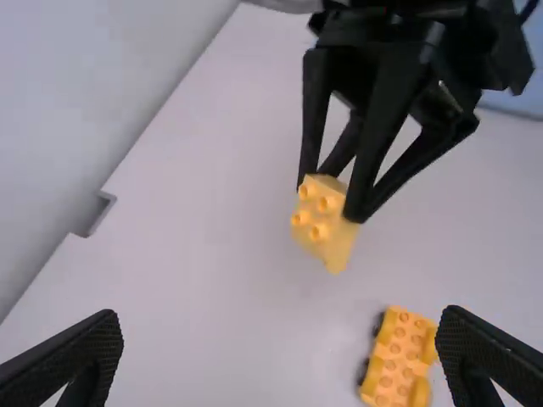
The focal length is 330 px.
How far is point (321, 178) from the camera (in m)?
0.179
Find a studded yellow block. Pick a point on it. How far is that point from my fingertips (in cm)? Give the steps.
Where the fingertips would meet: at (280, 326), depth ≈ 9.5 cm
Studded yellow block: at (321, 229), depth ≈ 16.8 cm
Forward = object depth - fingertip depth = 16.8 - 9.5 = 7.3 cm
Right of the fingertips ≈ 2.1 cm
Down from the fingertips ≈ -2.3 cm
Total distance = √(forward² + right² + down²) = √(7.3² + 2.1² + (-2.3)²) = 7.9 cm
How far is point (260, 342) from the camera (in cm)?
34.5
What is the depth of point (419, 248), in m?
0.382
